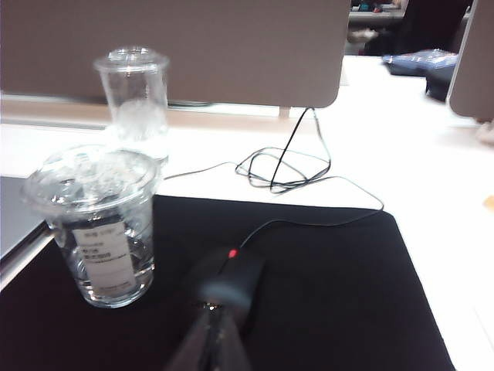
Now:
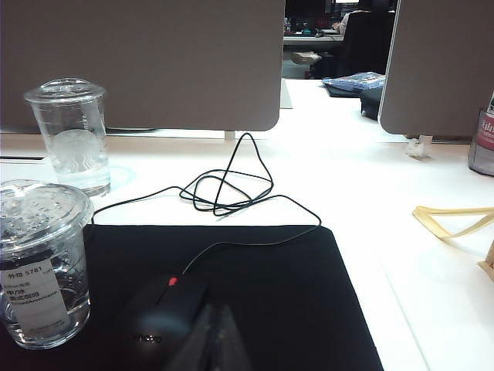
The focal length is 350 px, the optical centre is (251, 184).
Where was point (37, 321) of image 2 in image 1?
[107, 280]
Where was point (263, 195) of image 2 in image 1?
[320, 176]
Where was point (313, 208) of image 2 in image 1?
[374, 191]
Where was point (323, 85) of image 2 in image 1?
[384, 62]
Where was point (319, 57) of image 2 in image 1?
[375, 34]
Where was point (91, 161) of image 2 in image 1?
[153, 131]
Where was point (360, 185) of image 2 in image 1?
[425, 170]
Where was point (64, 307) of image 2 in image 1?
[132, 269]
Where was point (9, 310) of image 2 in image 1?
[80, 267]
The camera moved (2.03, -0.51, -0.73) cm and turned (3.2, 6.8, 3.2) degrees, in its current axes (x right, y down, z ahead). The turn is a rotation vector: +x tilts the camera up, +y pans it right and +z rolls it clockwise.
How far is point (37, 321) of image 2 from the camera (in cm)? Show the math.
In image 1: (107, 280)
Lens distortion: small
Without the rotation = (107, 280) rotated by (-3.2, -6.8, -3.2) degrees = (59, 318)
Parallax in x = 59 - 37 = 22 px
Pixels from centre = 59 - 251 = -192 px
Depth = (focal length × move right - pixels from centre × move ahead) / parallax = (350 × 2.03 - (-192) × (-0.73)) / 22 = (710.5 - 140.16) / 22 = 570.34 / 22 = 25.9 cm
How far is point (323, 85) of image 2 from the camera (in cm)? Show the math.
In image 1: (384, 62)
Lens distortion: small
Without the rotation = (384, 62) rotated by (-3.2, -6.8, -3.2) degrees = (330, 82)
Parallax in x = 330 - 323 = 7 px, too small to triangulate
Estimated depth ≈ 126.6 cm
